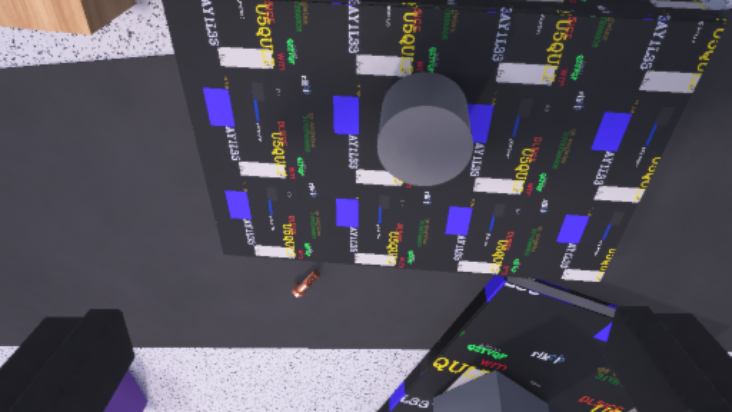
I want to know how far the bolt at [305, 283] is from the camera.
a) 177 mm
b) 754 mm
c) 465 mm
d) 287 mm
d

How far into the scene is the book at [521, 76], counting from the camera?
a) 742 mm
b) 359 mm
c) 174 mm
c

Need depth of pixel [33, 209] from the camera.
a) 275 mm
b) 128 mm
a

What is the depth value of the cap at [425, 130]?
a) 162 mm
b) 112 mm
a

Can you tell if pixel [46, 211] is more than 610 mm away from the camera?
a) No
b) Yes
a

